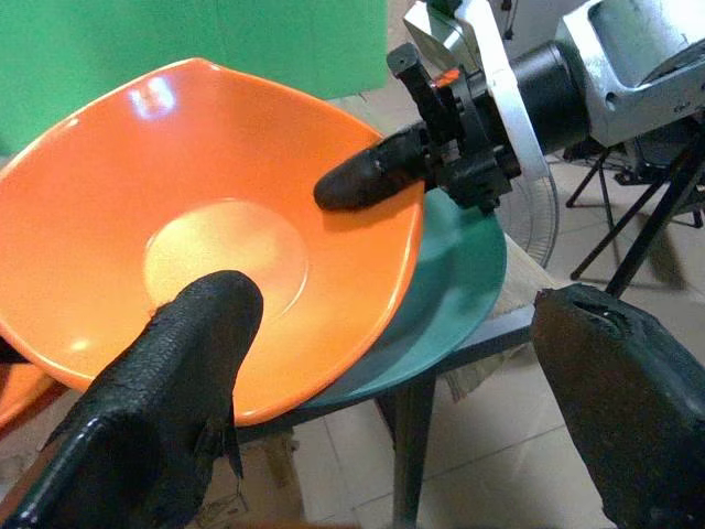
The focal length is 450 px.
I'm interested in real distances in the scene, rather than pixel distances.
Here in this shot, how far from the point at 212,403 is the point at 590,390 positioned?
0.07 meters

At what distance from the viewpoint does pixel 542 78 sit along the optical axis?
0.593ft

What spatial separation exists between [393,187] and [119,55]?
314mm

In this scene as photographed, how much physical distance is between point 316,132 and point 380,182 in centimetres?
6.8

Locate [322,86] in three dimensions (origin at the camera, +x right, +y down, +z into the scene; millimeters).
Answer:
(-37, -189, 473)

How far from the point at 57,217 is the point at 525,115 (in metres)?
0.23

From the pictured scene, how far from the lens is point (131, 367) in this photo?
6.2 centimetres

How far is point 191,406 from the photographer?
0.07 metres

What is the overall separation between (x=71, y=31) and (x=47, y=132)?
0.19 m

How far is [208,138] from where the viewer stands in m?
0.27

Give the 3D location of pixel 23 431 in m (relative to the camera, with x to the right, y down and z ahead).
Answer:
(-0.151, 0.075, 0.203)

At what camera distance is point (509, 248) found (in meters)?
0.29

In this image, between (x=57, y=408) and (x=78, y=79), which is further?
(x=78, y=79)

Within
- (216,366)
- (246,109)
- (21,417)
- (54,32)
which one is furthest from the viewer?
(54,32)

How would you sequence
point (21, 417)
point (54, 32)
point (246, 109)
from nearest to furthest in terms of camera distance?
point (21, 417), point (246, 109), point (54, 32)

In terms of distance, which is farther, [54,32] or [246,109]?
[54,32]

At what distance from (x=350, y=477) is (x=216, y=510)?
42.6cm

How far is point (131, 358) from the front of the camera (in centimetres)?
6.4

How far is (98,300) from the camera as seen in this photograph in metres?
0.22

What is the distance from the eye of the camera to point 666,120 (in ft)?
0.56

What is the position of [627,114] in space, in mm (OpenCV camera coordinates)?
(101, -57, 168)

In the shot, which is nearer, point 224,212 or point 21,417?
point 21,417

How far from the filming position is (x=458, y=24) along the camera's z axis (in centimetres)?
20.8
